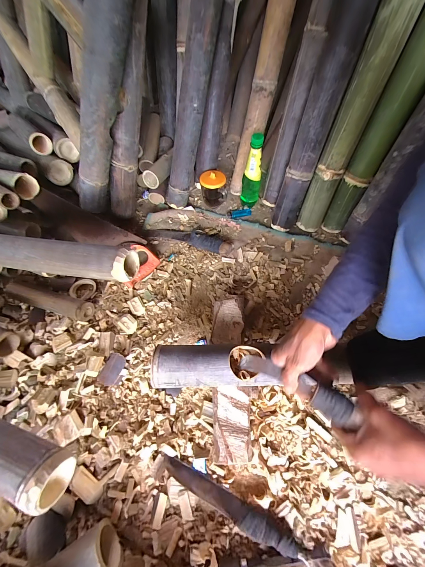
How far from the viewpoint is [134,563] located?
15.53 inches

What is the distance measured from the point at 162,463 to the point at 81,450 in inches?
6.57

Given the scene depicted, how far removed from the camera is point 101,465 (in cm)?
45.1

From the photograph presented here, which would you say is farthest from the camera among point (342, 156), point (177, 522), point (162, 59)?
point (162, 59)

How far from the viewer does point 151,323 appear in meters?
0.599

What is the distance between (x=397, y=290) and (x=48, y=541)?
0.689 meters

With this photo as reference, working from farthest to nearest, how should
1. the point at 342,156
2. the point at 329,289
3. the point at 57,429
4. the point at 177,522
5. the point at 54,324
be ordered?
the point at 54,324 → the point at 342,156 → the point at 57,429 → the point at 177,522 → the point at 329,289

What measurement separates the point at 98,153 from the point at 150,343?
469 millimetres

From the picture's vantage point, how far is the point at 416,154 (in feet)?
1.562

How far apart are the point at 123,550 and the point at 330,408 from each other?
44.2cm

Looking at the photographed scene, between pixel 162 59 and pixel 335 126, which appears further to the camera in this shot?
pixel 162 59

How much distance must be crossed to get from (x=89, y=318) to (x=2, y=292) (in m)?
0.290

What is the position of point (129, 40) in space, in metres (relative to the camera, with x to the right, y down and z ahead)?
(-0.154, -0.453, 0.435)

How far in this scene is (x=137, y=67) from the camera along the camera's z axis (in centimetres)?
48.9

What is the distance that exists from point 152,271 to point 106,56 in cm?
44.0

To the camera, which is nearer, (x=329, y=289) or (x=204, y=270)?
(x=329, y=289)

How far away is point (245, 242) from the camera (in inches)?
27.39

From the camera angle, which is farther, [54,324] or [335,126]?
[54,324]

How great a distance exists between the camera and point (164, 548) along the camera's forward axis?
39.8 cm

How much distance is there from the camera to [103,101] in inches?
18.63

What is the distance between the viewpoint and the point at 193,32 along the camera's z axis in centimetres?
50.3

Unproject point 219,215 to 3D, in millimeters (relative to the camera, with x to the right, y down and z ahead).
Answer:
(22, -220, 758)

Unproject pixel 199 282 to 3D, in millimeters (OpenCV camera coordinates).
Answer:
(-35, -2, 644)
